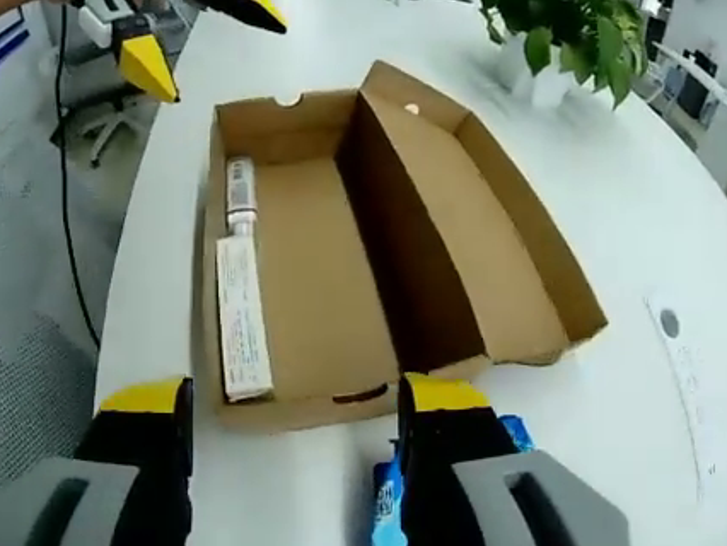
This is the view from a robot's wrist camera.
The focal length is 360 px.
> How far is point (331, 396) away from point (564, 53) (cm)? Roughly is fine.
Approximately 53 cm.
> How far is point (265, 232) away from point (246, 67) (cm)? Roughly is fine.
Approximately 40 cm.
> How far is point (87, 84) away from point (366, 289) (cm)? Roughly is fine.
Approximately 173 cm.
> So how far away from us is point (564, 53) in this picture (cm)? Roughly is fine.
It's 39 cm away.
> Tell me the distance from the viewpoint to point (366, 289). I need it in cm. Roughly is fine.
I'd say 31 cm.
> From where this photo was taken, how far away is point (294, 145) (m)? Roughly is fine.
About 0.37 m.
